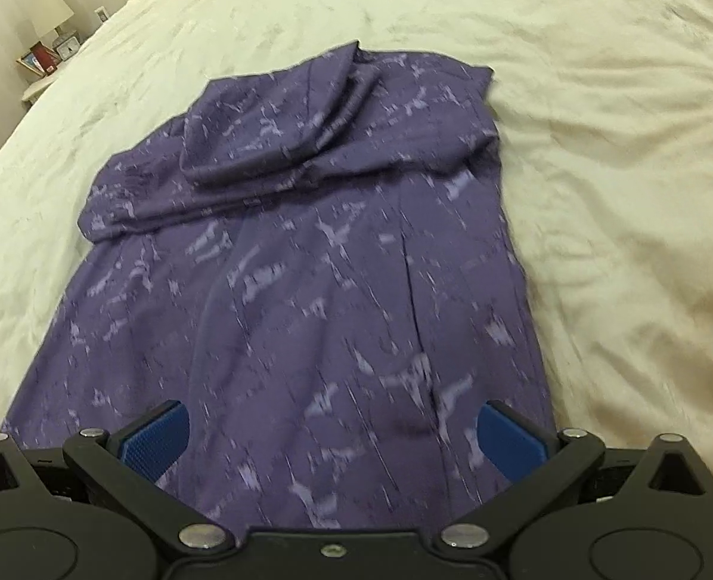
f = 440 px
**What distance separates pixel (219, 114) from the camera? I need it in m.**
0.487 m or so.

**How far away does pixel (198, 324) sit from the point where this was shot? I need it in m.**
The depth is 0.318 m.

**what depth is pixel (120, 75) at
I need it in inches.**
Approximately 32.0 in.

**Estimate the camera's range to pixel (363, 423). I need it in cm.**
Looks like 24.9 cm.

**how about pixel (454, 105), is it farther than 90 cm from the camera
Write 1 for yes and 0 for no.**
0

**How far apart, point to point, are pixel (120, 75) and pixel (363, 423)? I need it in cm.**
Around 95.2 cm.

